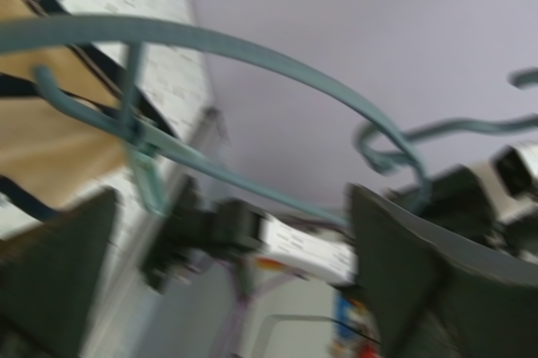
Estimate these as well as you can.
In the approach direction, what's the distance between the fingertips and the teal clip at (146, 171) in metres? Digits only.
0.020
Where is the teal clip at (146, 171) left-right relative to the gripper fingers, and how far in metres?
0.041 left
